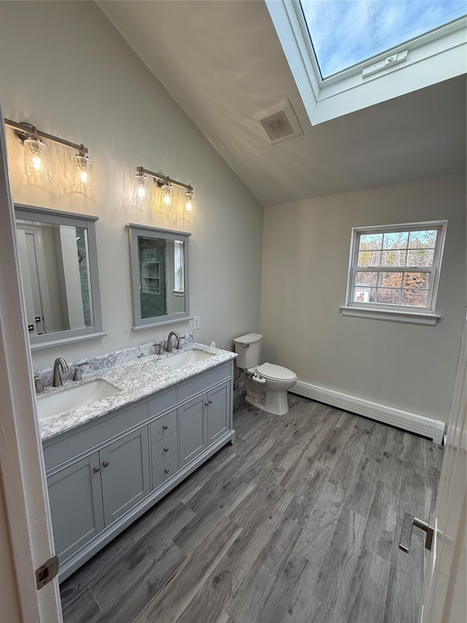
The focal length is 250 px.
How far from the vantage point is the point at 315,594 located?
118 centimetres

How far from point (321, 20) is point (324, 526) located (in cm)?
298

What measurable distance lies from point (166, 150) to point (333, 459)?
107 inches

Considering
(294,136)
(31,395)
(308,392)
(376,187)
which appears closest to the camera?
(31,395)

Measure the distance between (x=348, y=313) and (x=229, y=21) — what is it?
2316mm

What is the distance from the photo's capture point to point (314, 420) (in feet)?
8.32

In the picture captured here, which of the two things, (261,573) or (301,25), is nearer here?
(261,573)

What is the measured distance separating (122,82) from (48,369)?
1825 millimetres

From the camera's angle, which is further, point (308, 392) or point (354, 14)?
point (308, 392)

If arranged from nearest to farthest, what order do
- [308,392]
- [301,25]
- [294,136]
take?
[301,25]
[294,136]
[308,392]

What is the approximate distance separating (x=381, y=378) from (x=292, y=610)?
6.25 feet

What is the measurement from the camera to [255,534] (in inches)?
56.5

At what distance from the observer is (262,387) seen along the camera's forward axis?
2.69 meters

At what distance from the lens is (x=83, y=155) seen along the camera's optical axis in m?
1.45

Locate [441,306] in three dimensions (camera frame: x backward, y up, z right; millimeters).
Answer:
(-2125, 43, 1737)

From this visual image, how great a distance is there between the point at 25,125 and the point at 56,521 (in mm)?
1863

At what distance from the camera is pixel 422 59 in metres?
1.43

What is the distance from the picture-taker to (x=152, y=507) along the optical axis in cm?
158

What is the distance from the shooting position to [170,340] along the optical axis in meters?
2.08

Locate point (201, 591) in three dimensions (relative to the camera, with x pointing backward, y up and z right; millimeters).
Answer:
(-1184, -1302, -148)

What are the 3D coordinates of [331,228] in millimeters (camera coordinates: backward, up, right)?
(-2600, 844, 1004)

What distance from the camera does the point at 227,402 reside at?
2070 millimetres

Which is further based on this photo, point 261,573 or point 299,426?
point 299,426
